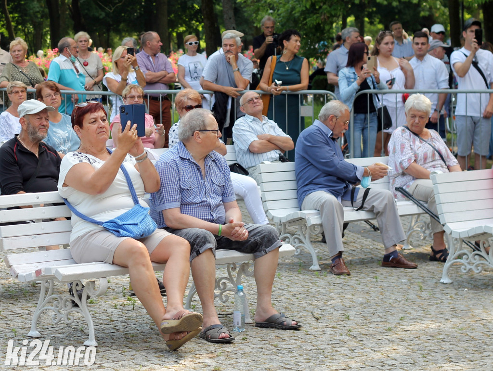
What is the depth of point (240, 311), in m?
9.07
